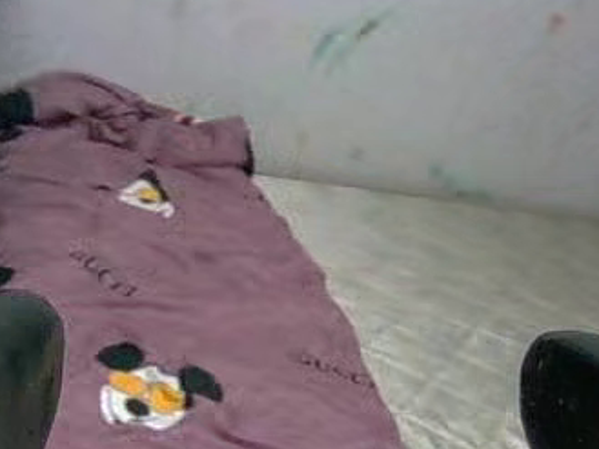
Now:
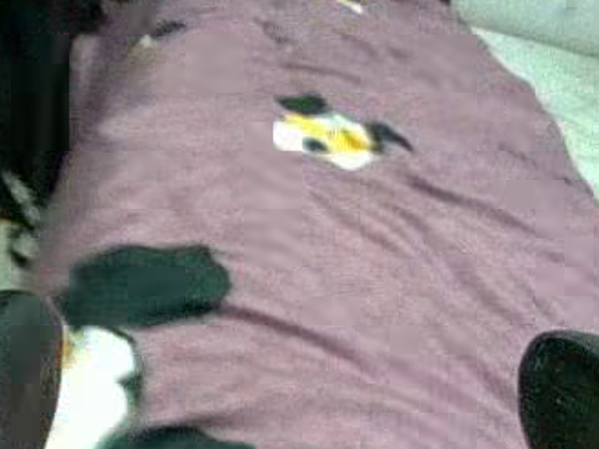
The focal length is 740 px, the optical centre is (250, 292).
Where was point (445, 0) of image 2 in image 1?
[247, 171]
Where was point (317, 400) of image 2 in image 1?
out of view
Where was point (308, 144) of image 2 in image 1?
[130, 405]
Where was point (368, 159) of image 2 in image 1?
[181, 414]
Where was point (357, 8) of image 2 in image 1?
[167, 211]
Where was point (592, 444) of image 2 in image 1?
on the gripper
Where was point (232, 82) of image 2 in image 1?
hidden
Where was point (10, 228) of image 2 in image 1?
out of view
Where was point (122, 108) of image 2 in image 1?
out of view
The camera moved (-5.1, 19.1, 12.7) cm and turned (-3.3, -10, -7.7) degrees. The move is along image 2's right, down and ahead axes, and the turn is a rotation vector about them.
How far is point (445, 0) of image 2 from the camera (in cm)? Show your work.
Same point in image 1: (247, 171)
Lens distortion: small
With the camera's turn undone = (247, 171) rotated by (3.3, 10, 7.7) degrees = (398, 134)
Parallax in y = 134 - 0 = 134 px
Pixels from centre = 134 - 292 = -158 px
Depth = (focal length * move down - pixels from centre * move ahead) / parallax = (740 * 19.1 - (-158) * 12.7) / 134 = (14134 - (-2006.6)) / 134 = 16140.6 / 134 = 120.5 cm
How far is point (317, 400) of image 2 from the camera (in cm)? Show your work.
Same point in image 1: out of view, so can't triangulate
Depth by eye ≈ 34.3 cm
